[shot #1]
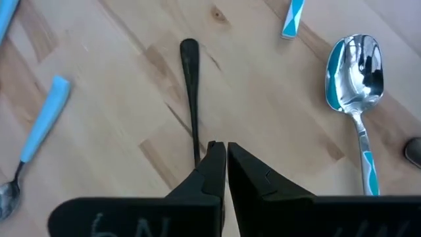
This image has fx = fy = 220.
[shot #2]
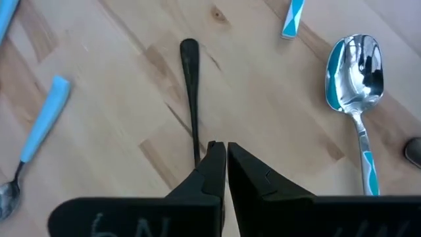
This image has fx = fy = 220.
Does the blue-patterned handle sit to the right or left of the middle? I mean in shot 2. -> Left
